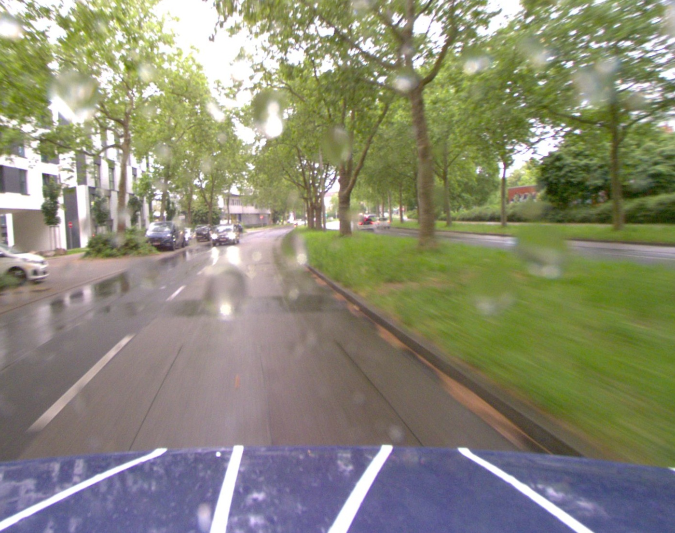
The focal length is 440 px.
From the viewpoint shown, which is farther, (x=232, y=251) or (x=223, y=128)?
(x=223, y=128)

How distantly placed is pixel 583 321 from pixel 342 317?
12.6ft

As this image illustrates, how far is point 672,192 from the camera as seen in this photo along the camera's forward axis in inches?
1372

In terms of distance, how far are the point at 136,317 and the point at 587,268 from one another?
1114 centimetres

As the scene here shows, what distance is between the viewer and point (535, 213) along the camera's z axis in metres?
47.0

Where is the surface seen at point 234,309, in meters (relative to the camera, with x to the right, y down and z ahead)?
(-2.34, 0.95, 9.49)

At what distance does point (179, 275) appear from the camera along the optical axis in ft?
48.1

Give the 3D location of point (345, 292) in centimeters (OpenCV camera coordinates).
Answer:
(4, 57, 1021)

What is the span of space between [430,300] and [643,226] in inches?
1168

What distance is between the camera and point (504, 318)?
21.9 feet

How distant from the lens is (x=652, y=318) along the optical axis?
234 inches

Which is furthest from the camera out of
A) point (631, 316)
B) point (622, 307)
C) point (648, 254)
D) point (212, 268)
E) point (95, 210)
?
point (95, 210)

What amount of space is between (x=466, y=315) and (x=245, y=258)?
18.1 meters

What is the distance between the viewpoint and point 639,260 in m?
19.6

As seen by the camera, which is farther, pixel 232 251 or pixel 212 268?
pixel 232 251

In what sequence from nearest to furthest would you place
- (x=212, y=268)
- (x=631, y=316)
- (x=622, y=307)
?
(x=631, y=316)
(x=622, y=307)
(x=212, y=268)

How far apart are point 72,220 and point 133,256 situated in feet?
83.4

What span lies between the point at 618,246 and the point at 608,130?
19.4 ft

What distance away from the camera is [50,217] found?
29.7 meters

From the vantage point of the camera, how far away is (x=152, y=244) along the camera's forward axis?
26.5 metres

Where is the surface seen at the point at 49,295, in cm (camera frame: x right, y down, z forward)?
(-784, 86, 1063)

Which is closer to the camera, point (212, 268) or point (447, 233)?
point (212, 268)

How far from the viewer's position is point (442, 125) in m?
35.6
